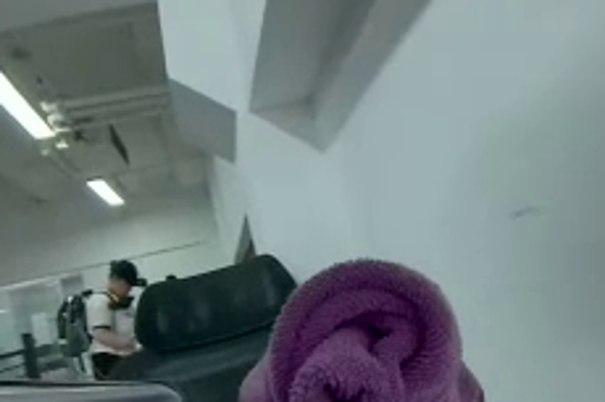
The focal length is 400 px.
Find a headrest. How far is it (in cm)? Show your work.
Location: (185, 313)
Opposite edges: (207, 273), (223, 340)
Span in the image = √((223 − 207)² + (340 − 273)²) = 69 px
Physical span ≈ 15.6 cm
Distance = focal length × physical span ÷ span in the image = 400 × 15.6 ÷ 69 = 90.4 cm
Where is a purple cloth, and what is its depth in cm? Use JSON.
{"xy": [361, 356], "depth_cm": 9.5}
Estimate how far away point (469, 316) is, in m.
0.559
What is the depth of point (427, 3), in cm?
48.8
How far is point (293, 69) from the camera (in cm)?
85.6
